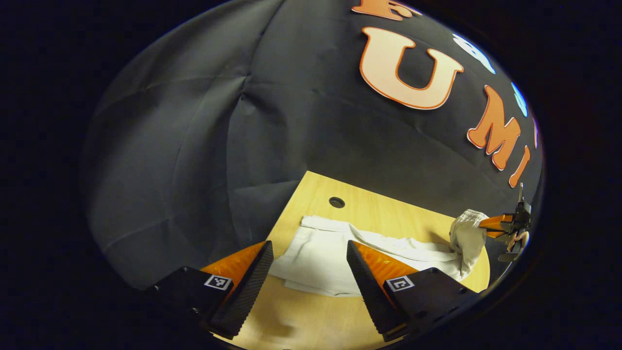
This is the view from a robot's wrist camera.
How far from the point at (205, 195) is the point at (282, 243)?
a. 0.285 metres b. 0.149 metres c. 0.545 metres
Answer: a
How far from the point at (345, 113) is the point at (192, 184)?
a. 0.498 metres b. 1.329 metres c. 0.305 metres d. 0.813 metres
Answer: a
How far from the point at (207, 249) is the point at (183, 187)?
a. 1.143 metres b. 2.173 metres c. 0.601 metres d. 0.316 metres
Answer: d
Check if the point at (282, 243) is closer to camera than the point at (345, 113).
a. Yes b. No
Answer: a
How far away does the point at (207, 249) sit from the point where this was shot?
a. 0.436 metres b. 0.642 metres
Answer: a
